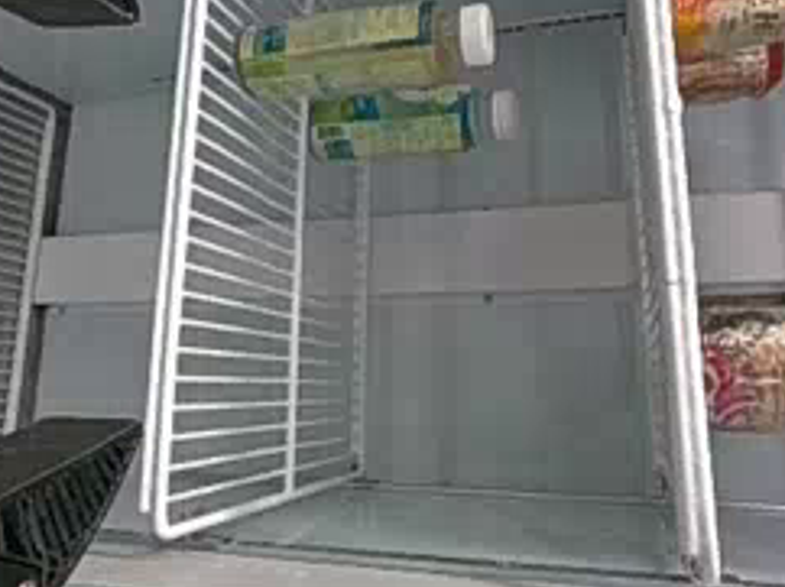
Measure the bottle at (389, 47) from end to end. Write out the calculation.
True size ~ 18.0 cm
Edge pixels: (237, 62), (495, 37)
Size in pixels = sqrt((495 - 237)**2 + (62 - 37)**2) = 259 px
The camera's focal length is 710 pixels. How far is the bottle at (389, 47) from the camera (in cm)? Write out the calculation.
Depth = focal length * true size / size in pixels = 710 * 18.0 / 259 = 49.3 cm
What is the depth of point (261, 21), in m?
0.564
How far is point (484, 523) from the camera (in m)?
0.517
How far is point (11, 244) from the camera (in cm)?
86.8
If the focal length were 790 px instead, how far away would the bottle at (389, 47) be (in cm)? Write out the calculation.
Depth = focal length * true size / size in pixels = 790 * 18.0 / 259 = 54.9 cm
